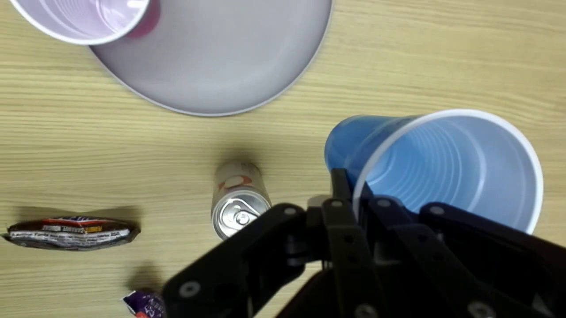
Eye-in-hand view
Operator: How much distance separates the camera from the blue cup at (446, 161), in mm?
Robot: Somewhere near 195 mm.
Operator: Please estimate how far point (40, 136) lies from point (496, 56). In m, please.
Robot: Roughly 0.548 m.
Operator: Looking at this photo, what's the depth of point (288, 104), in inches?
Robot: I'd say 15.0 in.
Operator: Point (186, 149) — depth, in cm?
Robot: Maybe 37.1 cm.
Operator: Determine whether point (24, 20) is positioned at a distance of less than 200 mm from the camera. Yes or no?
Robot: no
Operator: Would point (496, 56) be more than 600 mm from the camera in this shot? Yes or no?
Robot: no
